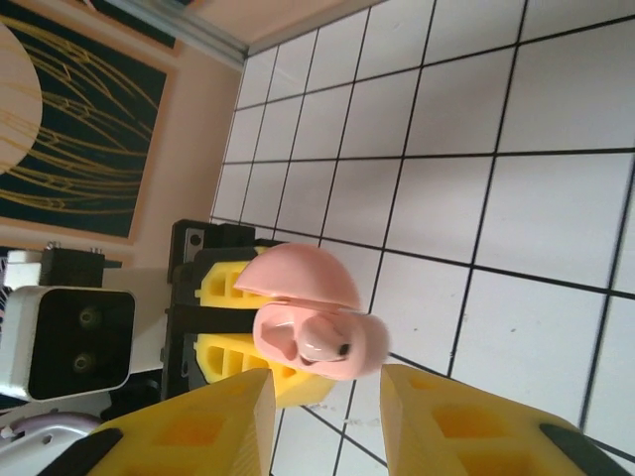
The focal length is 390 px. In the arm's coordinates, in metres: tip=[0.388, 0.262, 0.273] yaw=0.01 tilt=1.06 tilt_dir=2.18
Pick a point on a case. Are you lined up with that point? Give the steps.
Case: pixel (347, 341)
Spot straight below the gripper: (599, 377)
Error right in the picture ≈ -0.008 m
Error up in the picture ≈ 0.012 m
Picture right, in the arm's axes = (cos(yaw), sin(yaw)) = (cos(0.01), sin(0.01)) = (1.000, 0.010)
Picture up, in the arm's axes = (-sin(yaw), cos(yaw)) = (-0.010, 1.000)
Move = error right * picture right + error up * picture up = -0.008 * (1.000, 0.010) + 0.012 * (-0.010, 1.000) = (-0.008, 0.012) m
Goal = tip + move = (0.388, 0.262) + (-0.008, 0.012) = (0.380, 0.274) m
Distance to move = sqrt((-0.008)^2 + 0.012^2) = 0.014 m
Lined up (within 0.02 m)? 0.014 < 0.02, so yes
